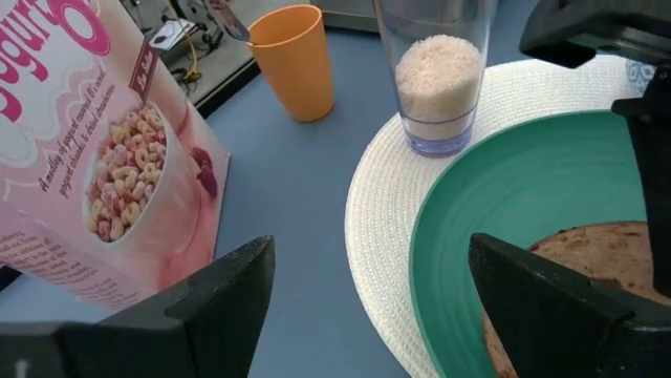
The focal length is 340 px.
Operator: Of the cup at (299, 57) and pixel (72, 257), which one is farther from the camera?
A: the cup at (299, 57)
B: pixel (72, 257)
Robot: A
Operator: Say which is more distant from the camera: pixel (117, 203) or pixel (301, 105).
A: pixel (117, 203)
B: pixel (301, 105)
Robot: B
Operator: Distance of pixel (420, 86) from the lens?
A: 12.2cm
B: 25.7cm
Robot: B
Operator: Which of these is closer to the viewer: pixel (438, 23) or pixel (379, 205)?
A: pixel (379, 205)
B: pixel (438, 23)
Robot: B
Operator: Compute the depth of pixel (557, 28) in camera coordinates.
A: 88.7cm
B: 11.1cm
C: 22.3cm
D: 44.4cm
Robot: B
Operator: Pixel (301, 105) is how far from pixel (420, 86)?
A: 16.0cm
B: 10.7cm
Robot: A
